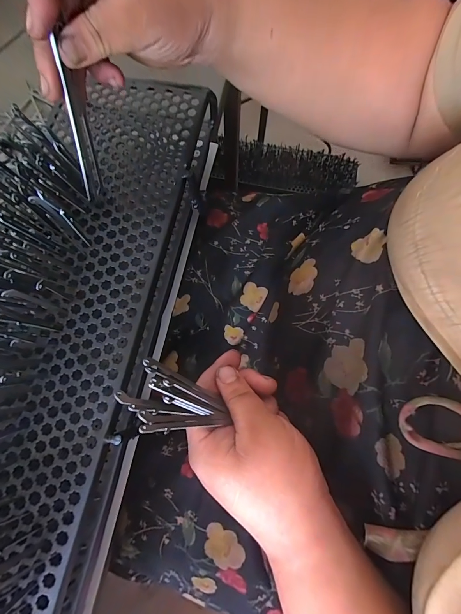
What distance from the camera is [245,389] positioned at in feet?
0.69

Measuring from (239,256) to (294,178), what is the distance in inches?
23.28

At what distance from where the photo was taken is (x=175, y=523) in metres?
0.29

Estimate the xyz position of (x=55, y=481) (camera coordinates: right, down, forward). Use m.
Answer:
(-0.120, 0.120, 0.204)

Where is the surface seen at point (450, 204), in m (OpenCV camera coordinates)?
(0.121, -0.057, 0.170)

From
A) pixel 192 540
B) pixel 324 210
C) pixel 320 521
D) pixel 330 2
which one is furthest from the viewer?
pixel 324 210

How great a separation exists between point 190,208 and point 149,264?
3.45 inches

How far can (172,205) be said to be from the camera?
0.26 metres

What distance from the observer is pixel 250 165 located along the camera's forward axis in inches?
32.27

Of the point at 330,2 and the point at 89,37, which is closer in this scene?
the point at 89,37

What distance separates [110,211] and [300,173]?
70.8 centimetres

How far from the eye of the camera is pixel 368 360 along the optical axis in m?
0.21

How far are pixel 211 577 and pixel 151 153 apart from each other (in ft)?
1.30

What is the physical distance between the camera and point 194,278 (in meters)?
0.38

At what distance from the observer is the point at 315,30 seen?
0.23 m

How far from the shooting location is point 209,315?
39.7 centimetres

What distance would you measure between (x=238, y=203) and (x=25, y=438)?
32.7cm

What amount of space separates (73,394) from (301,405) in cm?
17.3

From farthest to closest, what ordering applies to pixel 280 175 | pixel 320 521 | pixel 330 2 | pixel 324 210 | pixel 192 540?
pixel 280 175 > pixel 324 210 > pixel 192 540 > pixel 330 2 > pixel 320 521

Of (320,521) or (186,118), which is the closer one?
(320,521)

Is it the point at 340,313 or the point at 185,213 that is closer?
the point at 340,313

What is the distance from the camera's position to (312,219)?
0.35m

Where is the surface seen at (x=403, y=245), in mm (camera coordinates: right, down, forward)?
(114, -41, 203)
